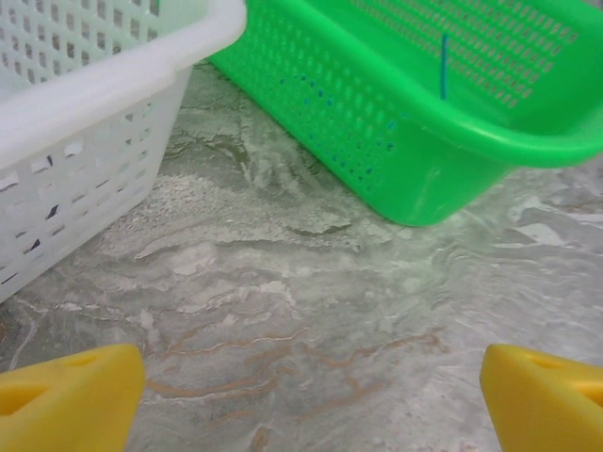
the green basket @ (421, 99) L/R: right
left or right the white basket @ (89, 104): left
gripper line to the white basket @ (89, 104), vertical (wrist cam): up: 2.4 in
